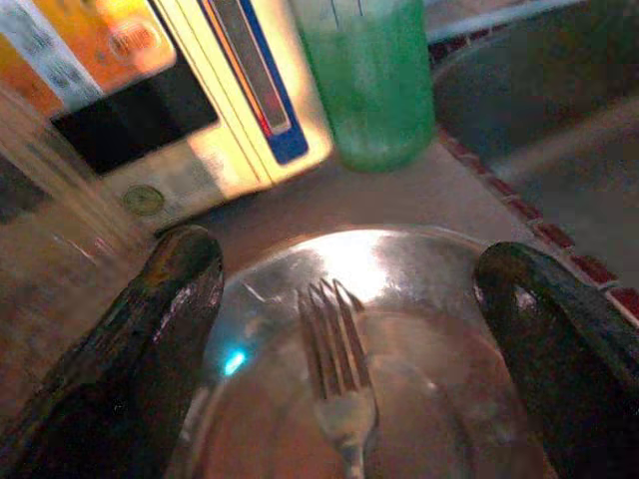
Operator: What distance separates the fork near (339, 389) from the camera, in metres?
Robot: 0.162 metres
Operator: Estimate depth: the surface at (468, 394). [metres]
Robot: 0.147 metres
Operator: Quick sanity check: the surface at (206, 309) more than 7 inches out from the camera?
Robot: no
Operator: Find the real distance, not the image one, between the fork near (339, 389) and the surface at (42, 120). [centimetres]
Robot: 16.6 centimetres
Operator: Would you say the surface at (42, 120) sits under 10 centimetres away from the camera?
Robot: no
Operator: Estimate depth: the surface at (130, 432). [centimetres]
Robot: 6.2 centimetres
